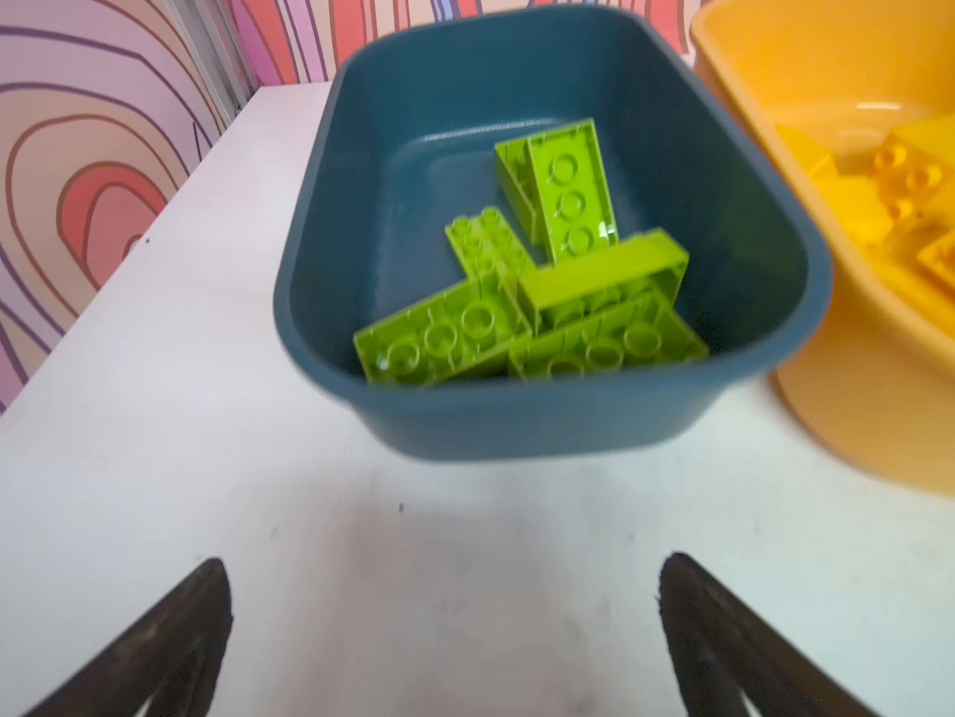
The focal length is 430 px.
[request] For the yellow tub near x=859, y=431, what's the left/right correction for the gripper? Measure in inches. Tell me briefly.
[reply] Probably 5.2 inches to the right.
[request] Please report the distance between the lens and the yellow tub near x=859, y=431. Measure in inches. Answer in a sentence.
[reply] The camera is 5.3 inches from the yellow tub near x=859, y=431.
